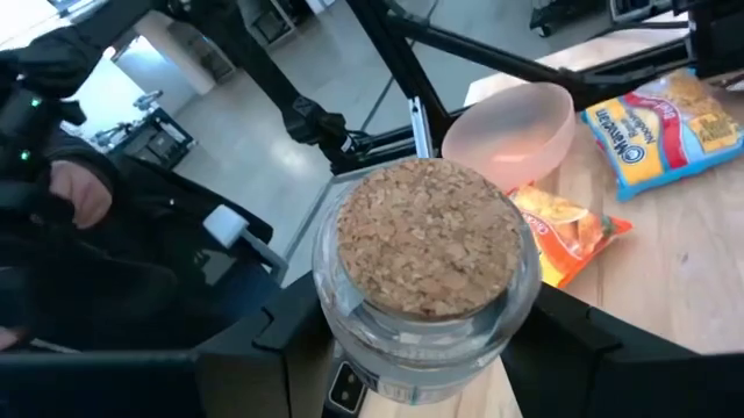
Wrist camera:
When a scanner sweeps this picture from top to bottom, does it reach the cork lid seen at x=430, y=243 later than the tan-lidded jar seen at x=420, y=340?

no

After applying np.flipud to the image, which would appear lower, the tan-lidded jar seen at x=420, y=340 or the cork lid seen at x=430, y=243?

the cork lid

